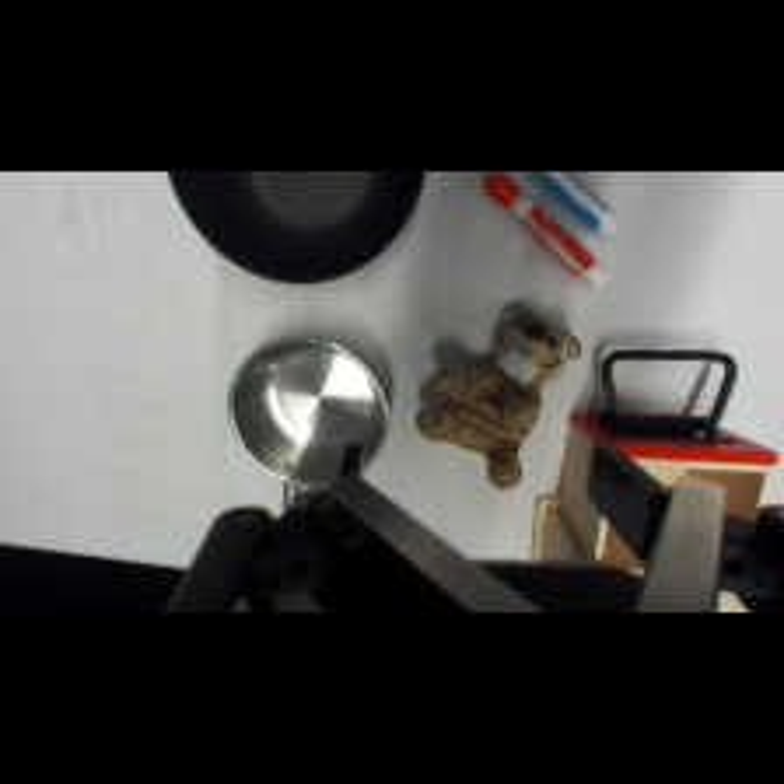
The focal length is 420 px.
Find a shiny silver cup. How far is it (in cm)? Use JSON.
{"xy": [309, 404], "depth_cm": 39.9}
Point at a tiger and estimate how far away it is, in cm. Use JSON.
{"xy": [495, 393], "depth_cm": 34.6}
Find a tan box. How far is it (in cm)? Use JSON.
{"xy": [673, 460], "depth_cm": 30.9}
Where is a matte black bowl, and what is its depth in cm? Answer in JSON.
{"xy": [299, 218], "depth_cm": 34.7}
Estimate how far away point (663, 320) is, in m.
0.358
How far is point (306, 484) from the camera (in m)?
0.374
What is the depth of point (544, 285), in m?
0.354
